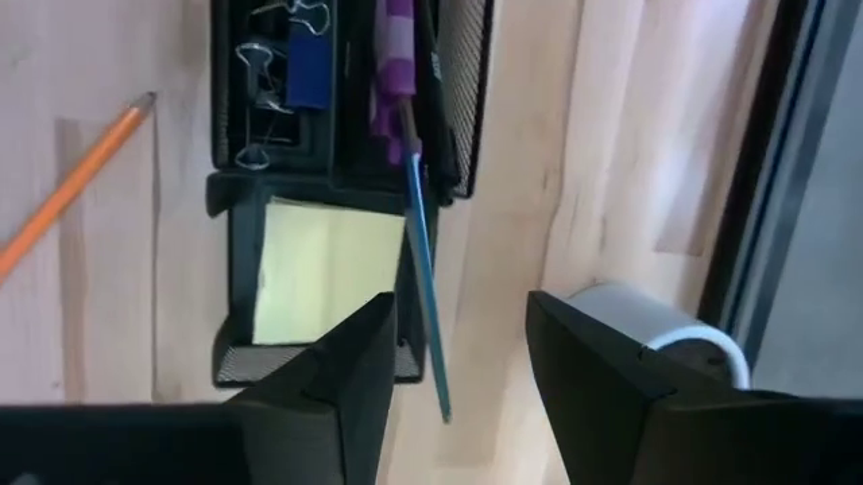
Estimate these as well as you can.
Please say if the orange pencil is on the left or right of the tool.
left
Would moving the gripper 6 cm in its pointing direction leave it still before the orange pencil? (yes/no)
yes
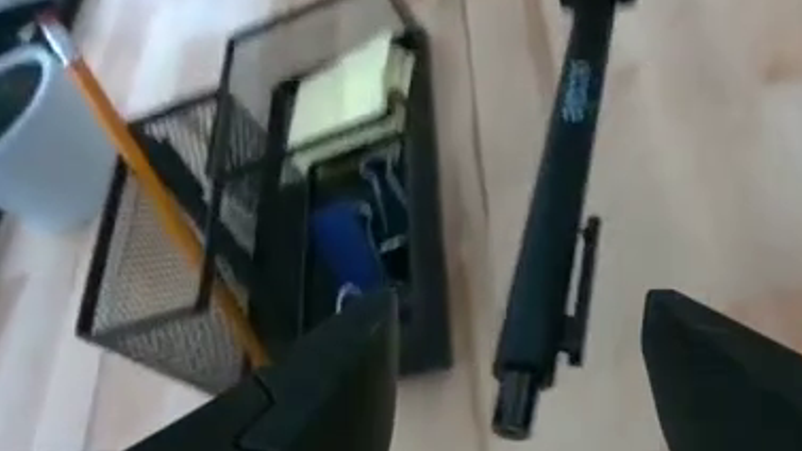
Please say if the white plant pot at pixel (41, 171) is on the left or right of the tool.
left
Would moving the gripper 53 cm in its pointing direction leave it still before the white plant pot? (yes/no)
no
